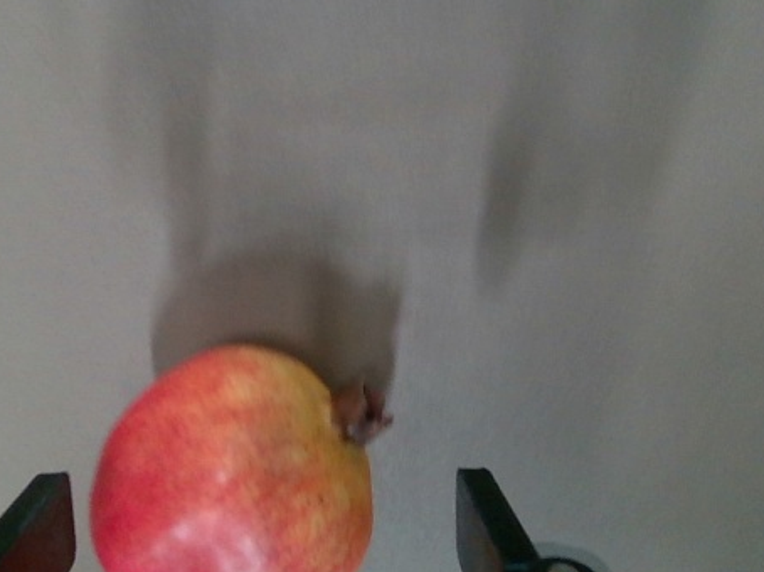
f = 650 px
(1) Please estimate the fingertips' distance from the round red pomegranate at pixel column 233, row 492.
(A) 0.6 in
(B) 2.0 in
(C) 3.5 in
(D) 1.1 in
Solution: A
